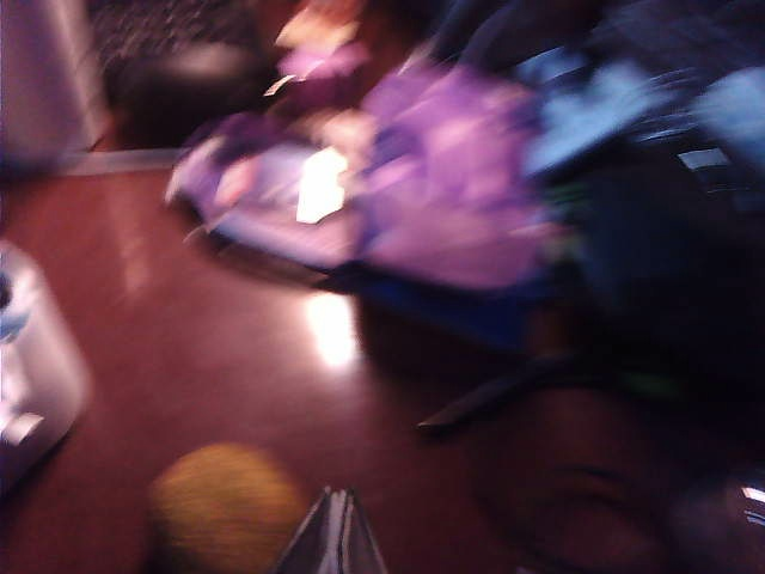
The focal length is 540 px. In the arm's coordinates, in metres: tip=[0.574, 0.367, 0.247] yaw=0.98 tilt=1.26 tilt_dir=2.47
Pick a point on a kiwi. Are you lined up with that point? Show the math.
Kiwi: at (227, 507)
Where the gripper would land if lowered vertically: below the image
Offset right in the image ≈ -0.024 m
Offset up in the image ≈ 0.036 m
Image right, in the arm's axes = (cos(yaw), sin(yaw)) = (cos(0.98), sin(0.98)) = (0.557, 0.830)
Image up, in the arm's axes = (-sin(yaw), cos(yaw)) = (-0.830, 0.557)
Move = offset right · image right + offset up · image up = -0.024 · (0.557, 0.830) + 0.036 · (-0.830, 0.557) = (-0.043, 0.000) m
New position = tip + move = (0.574, 0.367) + (-0.043, 0.000) = (0.531, 0.367) m
Length of the move = √((-0.043)² + 0.000²) = 0.043 m
Lined up (within 0.02 m)? 0.043 ≥ 0.02, so no
